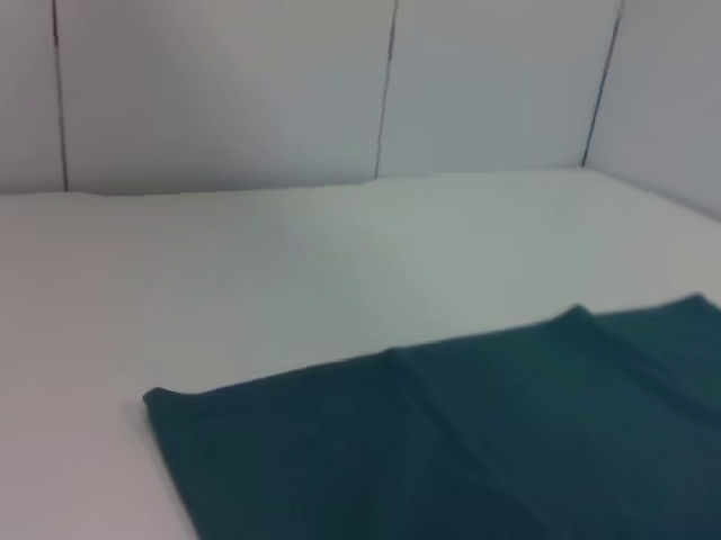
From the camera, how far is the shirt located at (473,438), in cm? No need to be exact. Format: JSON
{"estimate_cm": 44}
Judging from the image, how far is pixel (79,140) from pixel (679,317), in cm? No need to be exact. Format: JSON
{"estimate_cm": 63}
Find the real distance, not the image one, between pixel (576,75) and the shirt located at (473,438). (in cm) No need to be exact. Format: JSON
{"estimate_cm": 73}
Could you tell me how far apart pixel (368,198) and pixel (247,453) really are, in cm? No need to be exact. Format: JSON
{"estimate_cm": 50}
